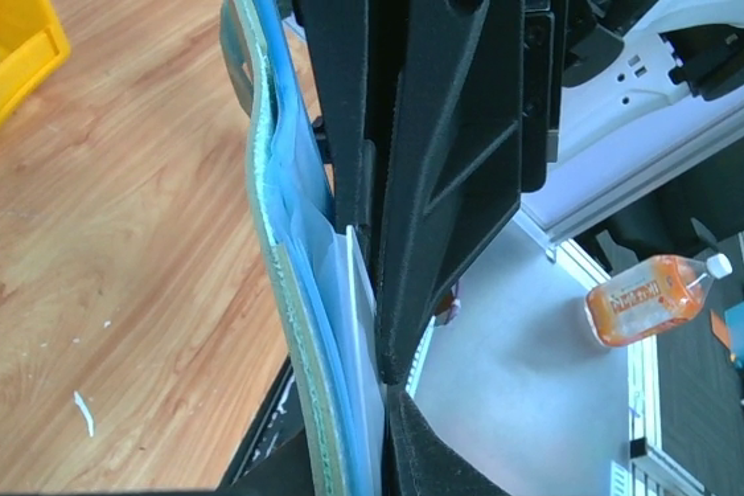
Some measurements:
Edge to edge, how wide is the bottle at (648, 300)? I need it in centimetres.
10.2
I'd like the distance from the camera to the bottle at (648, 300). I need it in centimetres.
81.6
